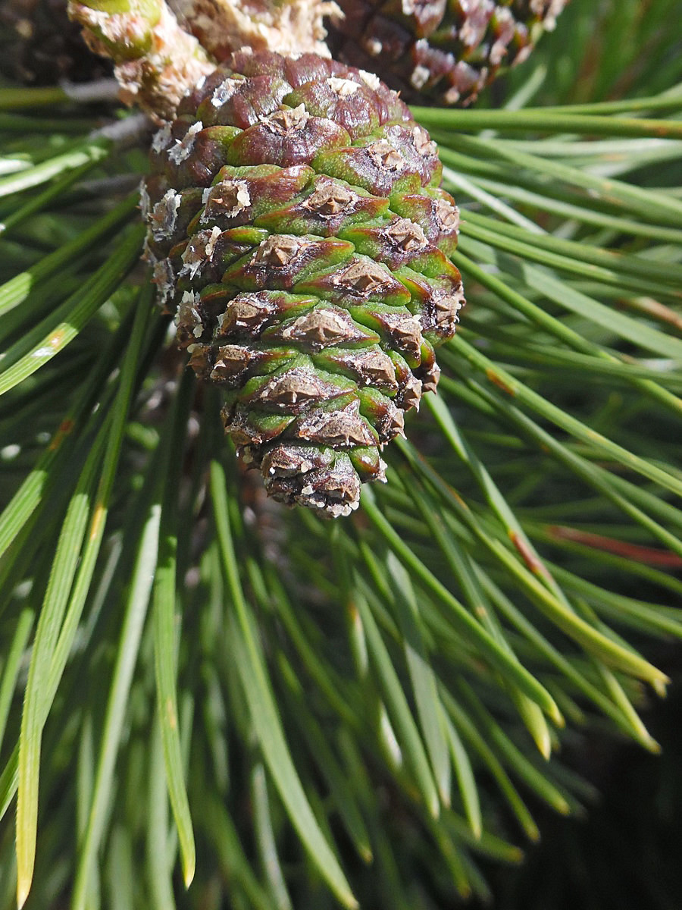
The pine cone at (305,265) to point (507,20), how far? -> 4.5 cm
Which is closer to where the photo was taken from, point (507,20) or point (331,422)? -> point (331,422)
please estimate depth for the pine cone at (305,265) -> 9.9 cm
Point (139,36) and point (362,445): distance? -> 4.5 cm
